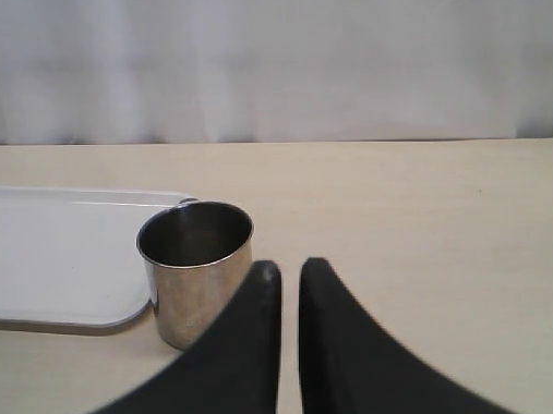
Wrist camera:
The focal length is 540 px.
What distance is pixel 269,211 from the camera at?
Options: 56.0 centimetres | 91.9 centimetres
56.0 centimetres
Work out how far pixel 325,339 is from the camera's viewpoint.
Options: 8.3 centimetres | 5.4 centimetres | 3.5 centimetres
8.3 centimetres
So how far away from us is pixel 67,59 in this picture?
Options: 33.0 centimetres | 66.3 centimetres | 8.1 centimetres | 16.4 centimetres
66.3 centimetres
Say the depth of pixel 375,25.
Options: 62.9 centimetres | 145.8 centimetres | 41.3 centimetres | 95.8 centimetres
62.9 centimetres
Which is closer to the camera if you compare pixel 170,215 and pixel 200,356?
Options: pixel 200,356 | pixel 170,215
pixel 200,356
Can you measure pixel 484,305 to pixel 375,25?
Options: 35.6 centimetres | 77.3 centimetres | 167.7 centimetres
35.6 centimetres
